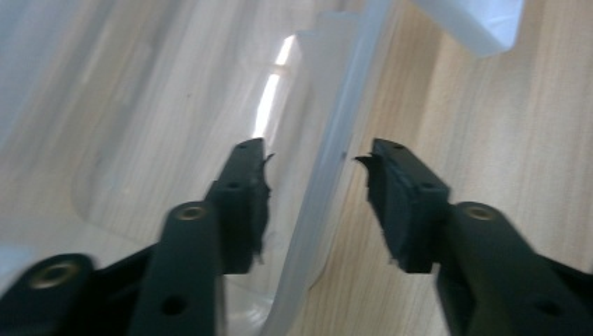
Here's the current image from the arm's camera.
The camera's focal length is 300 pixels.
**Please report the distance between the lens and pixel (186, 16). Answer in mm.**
215mm

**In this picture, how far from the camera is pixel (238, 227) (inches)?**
3.2in

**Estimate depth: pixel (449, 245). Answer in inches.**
2.9in

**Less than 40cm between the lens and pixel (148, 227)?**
yes

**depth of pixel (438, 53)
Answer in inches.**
6.7in

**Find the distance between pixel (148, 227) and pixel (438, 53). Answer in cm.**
19.7cm

